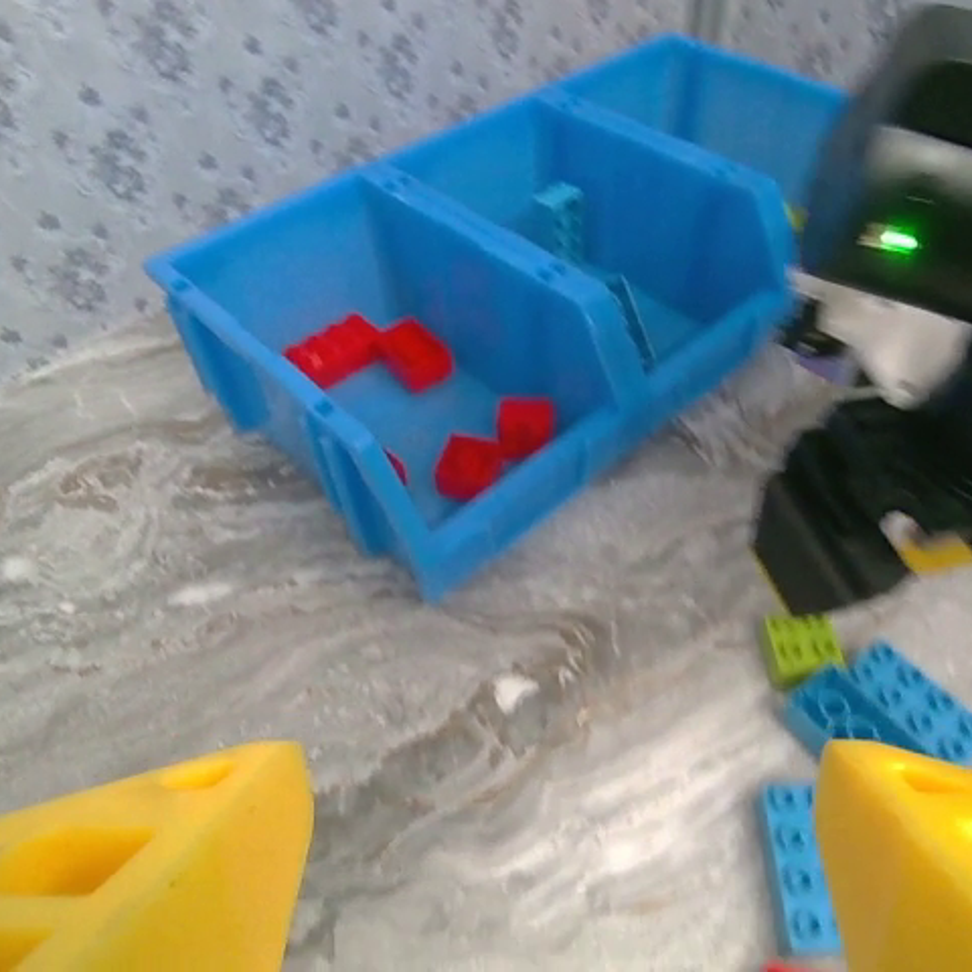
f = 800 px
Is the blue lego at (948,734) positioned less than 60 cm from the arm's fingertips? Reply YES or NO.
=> YES.
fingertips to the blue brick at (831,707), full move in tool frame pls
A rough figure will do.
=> 12 cm right, 18 cm down and 22 cm forward.
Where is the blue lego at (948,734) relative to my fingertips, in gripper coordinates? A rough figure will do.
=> 17 cm right, 18 cm down and 20 cm forward.
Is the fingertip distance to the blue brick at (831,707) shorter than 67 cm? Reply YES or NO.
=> YES.
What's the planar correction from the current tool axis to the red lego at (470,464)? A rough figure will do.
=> 5 cm left and 11 cm down.
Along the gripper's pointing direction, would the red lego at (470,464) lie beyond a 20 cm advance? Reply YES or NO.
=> YES.
